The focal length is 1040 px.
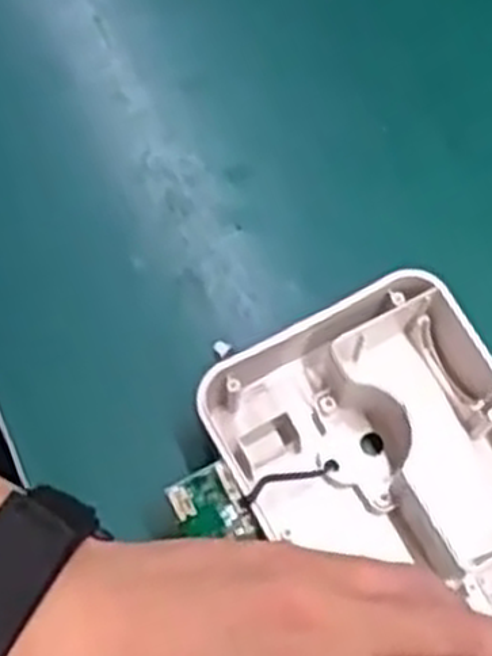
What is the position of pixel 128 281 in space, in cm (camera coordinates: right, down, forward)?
(-4.7, -1.9, 41.6)

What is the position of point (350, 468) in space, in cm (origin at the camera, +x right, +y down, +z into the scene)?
(3.9, 5.1, 38.8)

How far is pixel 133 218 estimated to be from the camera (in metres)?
0.426

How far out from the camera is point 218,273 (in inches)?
16.66

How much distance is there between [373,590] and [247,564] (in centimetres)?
3.6

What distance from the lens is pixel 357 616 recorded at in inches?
11.49

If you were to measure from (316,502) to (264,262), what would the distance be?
3.98 inches

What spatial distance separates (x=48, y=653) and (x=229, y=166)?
223mm

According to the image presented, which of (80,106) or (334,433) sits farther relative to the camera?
(80,106)

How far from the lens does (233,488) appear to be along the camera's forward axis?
0.348 m

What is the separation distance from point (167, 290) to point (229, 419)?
0.061 metres

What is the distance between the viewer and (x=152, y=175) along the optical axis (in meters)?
0.432

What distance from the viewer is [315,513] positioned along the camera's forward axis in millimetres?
384

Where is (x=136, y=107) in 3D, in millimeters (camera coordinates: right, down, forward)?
(-47, -95, 444)

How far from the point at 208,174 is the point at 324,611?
20.6 centimetres

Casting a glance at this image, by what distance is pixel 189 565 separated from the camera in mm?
302

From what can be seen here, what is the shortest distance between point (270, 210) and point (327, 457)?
0.356 feet

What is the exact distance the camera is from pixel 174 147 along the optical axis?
0.437m

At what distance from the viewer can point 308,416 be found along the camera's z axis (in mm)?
386
